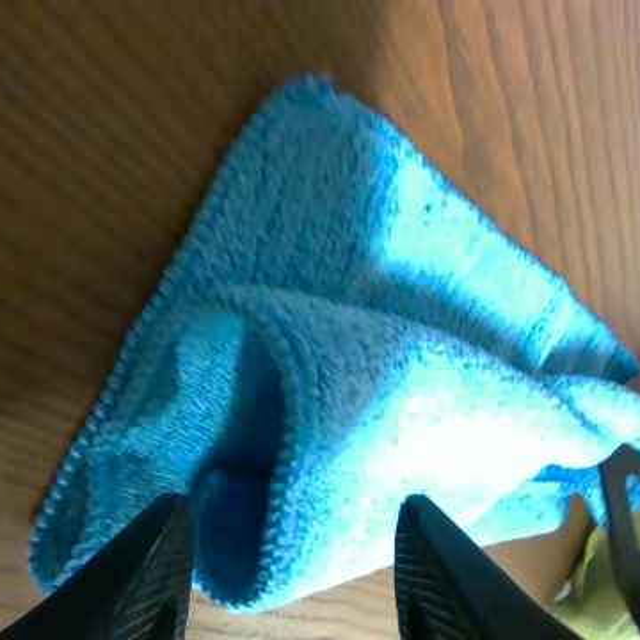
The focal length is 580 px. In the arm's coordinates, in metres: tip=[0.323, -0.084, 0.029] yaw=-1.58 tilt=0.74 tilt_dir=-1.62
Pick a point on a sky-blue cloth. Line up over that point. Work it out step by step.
Sky-blue cloth: pixel (365, 363)
Going straight down, the gripper lands at: (194, 447)
Offset right in the picture ≈ 0.035 m
Offset up in the picture ≈ 0.010 m
Picture right, in the arm's axes = (cos(yaw), sin(yaw)) = (cos(-1.58), sin(-1.58)) = (-0.009, -1.000)
Picture up, in the arm's axes = (-sin(yaw), cos(yaw)) = (1.000, -0.009)
Move = offset right × picture right + offset up × picture up = 0.035 × (-0.009, -1.000) + 0.010 × (1.000, -0.009) = (0.010, -0.035) m
New position = tip + move = (0.323, -0.084) + (0.010, -0.035) = (0.333, -0.119) m
Length of the move = √(0.010² + (-0.035)²) = 0.036 m
Already lined up (within 0.02 m)? 0.036 ≥ 0.02, so no
